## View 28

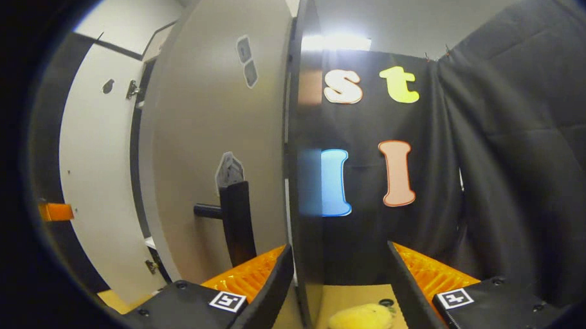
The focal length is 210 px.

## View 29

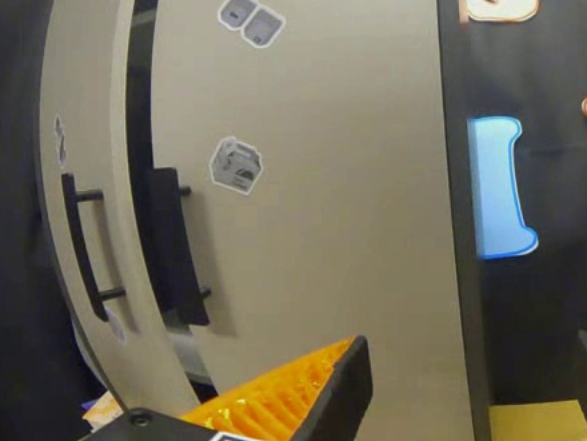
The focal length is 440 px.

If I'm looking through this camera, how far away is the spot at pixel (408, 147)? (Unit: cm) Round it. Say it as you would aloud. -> twenty-nine centimetres
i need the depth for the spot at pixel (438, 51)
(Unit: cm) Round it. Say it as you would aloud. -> twenty-seven centimetres
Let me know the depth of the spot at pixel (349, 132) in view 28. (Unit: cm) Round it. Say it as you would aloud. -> eighty-one centimetres
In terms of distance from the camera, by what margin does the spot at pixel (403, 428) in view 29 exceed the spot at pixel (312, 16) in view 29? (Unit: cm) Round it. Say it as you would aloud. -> six centimetres
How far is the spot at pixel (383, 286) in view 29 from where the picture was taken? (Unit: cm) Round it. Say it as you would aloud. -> thirty-two centimetres
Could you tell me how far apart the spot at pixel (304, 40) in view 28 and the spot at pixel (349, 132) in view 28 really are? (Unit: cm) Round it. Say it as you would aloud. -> fifty-five centimetres
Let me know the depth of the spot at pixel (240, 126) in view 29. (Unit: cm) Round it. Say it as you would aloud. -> thirty-four centimetres
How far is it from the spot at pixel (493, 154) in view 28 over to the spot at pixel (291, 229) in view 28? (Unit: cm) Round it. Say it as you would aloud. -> seventy-six centimetres
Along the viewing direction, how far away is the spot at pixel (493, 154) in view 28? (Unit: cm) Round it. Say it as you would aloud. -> forty-eight centimetres
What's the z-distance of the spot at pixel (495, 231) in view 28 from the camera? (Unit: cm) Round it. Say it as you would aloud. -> forty centimetres
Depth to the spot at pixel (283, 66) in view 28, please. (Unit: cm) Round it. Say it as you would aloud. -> twenty-nine centimetres
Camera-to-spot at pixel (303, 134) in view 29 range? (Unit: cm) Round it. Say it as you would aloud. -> thirty-two centimetres
